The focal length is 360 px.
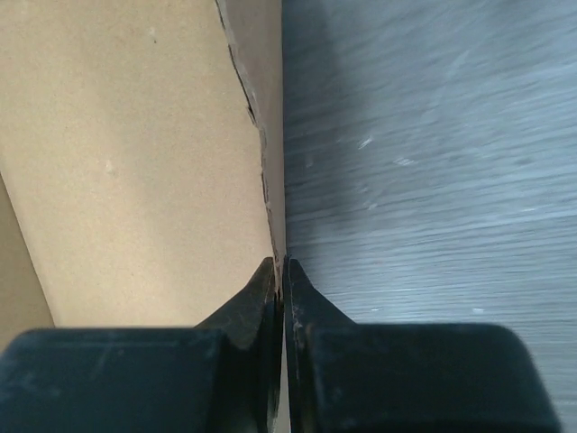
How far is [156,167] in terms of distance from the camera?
177mm

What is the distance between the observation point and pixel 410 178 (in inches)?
5.78

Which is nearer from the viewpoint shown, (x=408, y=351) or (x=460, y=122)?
(x=408, y=351)

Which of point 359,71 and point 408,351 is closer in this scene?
point 408,351

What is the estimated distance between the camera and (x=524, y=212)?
0.140 m

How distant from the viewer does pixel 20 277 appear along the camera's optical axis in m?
0.231

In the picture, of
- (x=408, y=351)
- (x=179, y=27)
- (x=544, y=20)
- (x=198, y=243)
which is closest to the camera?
(x=408, y=351)

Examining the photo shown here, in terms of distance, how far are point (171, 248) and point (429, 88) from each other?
0.485ft

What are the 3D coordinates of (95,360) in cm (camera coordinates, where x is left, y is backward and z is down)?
(1.7, -3.2, 1.3)

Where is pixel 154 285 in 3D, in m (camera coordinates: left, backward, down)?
(0.077, -0.211, 0.039)

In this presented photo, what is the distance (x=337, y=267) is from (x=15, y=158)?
0.631 ft

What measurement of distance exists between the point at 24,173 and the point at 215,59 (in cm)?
14.2

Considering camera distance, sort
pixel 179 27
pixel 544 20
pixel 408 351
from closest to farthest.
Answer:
pixel 408 351 < pixel 544 20 < pixel 179 27

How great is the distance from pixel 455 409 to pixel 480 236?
0.456ft

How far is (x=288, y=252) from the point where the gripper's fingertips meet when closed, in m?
0.031

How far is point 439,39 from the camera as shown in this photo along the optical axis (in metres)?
0.123

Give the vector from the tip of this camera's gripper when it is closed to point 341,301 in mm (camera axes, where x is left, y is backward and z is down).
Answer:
(-32, -35, 24)

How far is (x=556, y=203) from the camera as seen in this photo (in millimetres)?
135

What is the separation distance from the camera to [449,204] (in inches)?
5.79

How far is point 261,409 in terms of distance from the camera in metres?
0.069

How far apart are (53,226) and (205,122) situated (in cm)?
13.0

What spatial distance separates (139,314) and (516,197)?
0.215 metres

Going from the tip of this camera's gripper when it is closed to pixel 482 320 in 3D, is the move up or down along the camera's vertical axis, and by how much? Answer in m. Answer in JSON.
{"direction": "down", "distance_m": 0.030}

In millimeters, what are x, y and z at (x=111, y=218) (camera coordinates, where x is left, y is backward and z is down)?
(98, -200, -1)

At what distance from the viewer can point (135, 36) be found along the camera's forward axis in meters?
0.152

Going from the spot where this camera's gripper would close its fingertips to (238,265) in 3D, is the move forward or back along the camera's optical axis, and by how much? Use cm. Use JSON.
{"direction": "forward", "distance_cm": 3.7}

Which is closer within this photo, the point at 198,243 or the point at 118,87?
the point at 118,87
